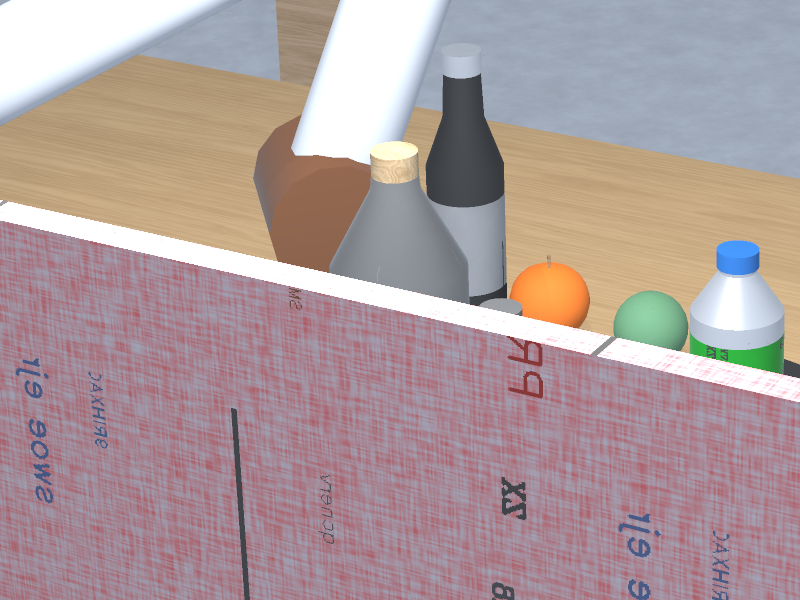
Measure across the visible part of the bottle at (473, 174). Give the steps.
Real span ≈ 5.9 cm
Edge pixels: (426, 176), (503, 173)
Span in the image = √((503 − 426)² + (176 − 173)²) = 77 px
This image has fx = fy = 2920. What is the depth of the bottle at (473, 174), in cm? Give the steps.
Distance from the camera = focal length × real span ÷ span in the image = 2920 × 5.9 ÷ 77 = 223.7 cm
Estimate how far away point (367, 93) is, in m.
2.038
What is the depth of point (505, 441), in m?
1.317
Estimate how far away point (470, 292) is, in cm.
225.1
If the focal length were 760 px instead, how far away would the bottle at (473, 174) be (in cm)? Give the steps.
Distance from the camera = focal length × real span ÷ span in the image = 760 × 5.9 ÷ 77 = 58.2 cm
